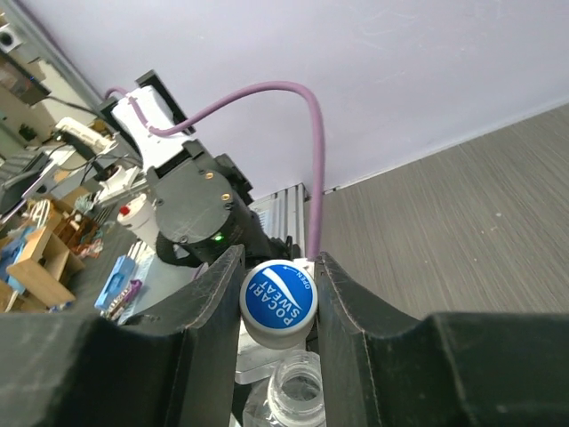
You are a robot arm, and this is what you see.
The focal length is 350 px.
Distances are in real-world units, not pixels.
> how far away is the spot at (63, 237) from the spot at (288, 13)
119.4 inches
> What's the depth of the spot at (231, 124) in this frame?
31.1 inches
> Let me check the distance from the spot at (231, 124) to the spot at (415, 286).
20.3 inches
